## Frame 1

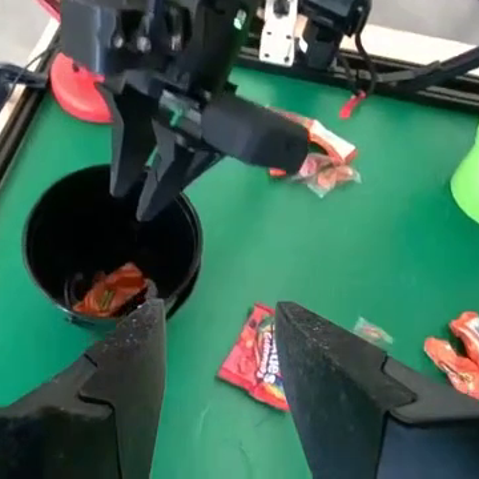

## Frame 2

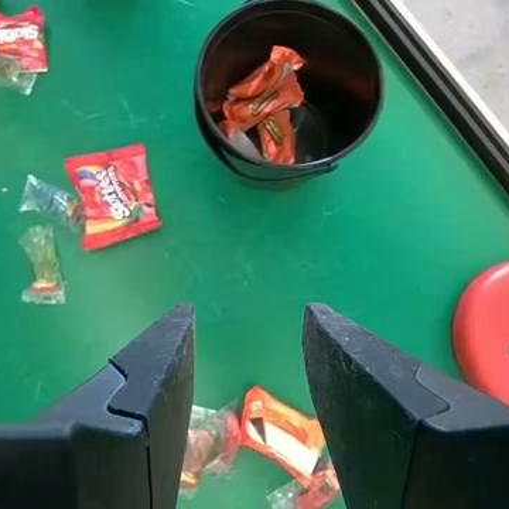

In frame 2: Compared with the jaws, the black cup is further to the right in the image.
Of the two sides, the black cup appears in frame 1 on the left.
